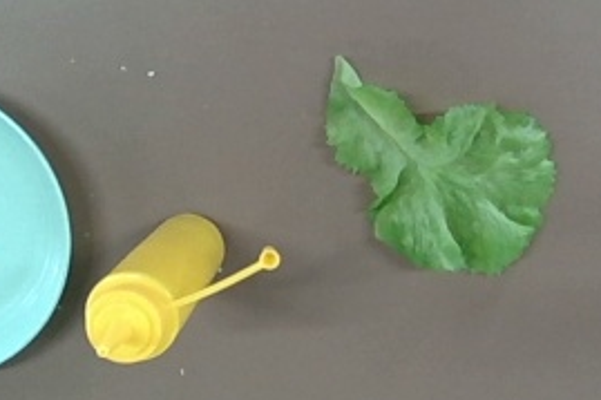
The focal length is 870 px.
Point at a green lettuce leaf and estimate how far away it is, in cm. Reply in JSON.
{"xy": [463, 182], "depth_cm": 55.6}
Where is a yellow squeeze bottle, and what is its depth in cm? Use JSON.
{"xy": [141, 305], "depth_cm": 42.2}
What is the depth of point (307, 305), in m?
0.579
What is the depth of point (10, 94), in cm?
55.6
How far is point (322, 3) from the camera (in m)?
0.546
